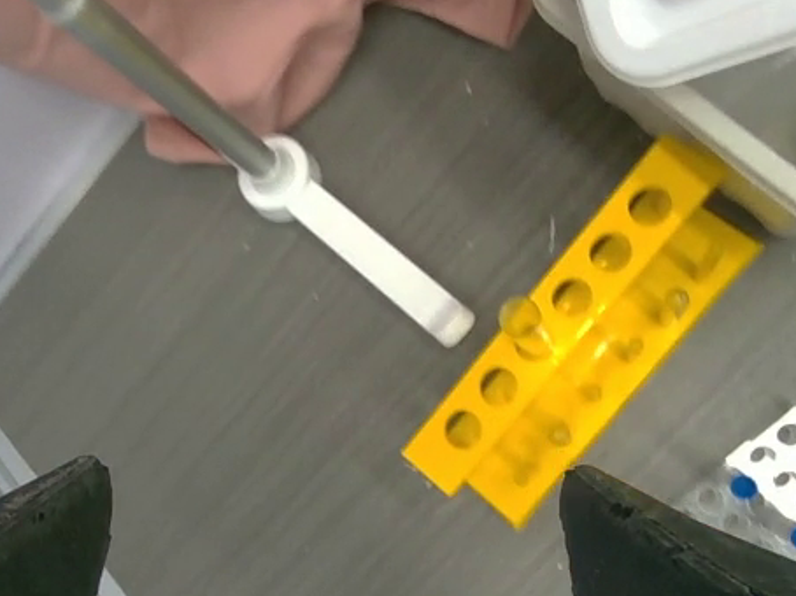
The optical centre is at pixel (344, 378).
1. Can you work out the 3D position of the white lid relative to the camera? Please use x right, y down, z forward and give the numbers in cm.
(14.7, -15.6, 32.0)
